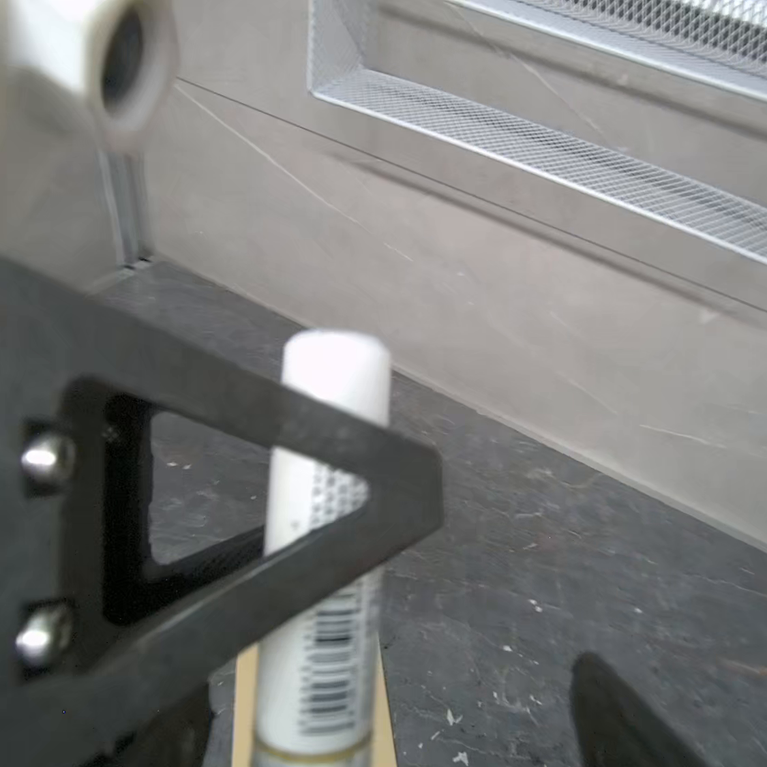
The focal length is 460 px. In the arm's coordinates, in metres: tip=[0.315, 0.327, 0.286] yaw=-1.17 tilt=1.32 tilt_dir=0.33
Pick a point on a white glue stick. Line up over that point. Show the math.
White glue stick: pixel (314, 656)
Where the gripper would land: (387, 670)
Gap right in the image: about -0.016 m
Gap up in the image: about -0.002 m
Image right, in the arm's axes = (cos(yaw), sin(yaw)) = (cos(-1.17), sin(-1.17)) = (0.390, -0.921)
Image up, in the arm's axes = (-sin(yaw), cos(yaw)) = (0.921, 0.390)
Move = gap right * image right + gap up * image up = -0.016 * (0.390, -0.921) + (-0.002) * (0.921, 0.390) = (-0.008, 0.014) m
Goal = tip + move = (0.315, 0.327) + (-0.008, 0.014) = (0.307, 0.341) m
Length of the move = sqrt((-0.008)^2 + 0.014^2) = 0.016 m
Lined up before the move (within 0.02 m)? 0.016 < 0.02, so yes
